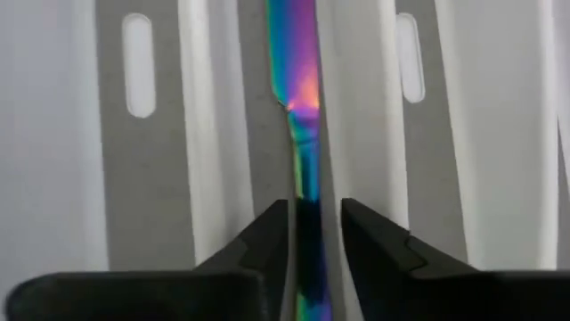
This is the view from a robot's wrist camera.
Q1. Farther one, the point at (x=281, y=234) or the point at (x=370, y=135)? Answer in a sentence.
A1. It's the point at (x=370, y=135).

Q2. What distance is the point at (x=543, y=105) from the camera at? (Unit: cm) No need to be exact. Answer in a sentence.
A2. That's 13 centimeters.

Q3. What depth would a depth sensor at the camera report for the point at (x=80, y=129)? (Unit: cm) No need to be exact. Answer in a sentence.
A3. The depth is 12 centimeters.

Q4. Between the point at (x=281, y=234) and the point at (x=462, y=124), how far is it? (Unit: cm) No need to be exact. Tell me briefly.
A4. Estimated: 11 centimeters.

